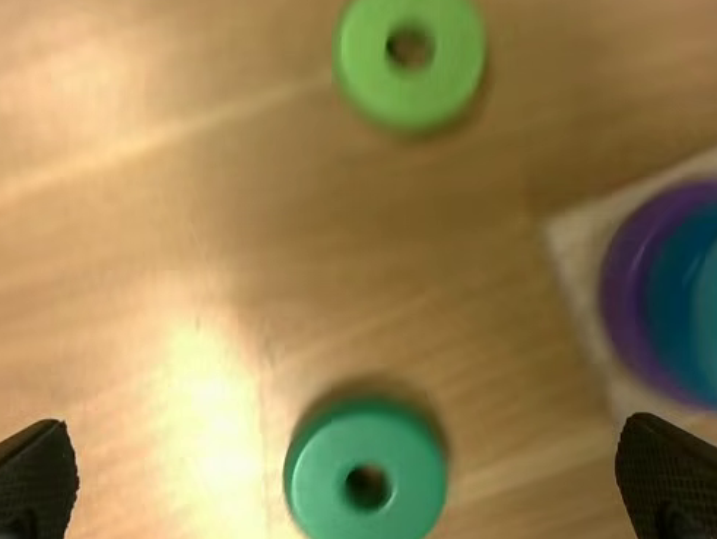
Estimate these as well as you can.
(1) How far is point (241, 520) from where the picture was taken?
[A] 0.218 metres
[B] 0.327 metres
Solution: A
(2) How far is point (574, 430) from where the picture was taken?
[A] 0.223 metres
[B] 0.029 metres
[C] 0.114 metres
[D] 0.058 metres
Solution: A
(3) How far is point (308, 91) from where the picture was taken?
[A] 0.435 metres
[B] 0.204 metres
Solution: B
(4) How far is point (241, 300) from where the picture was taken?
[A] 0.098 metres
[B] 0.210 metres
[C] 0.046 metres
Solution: B
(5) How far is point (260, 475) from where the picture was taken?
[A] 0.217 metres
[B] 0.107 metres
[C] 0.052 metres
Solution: A
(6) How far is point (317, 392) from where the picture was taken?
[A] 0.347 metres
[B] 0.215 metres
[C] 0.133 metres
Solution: B
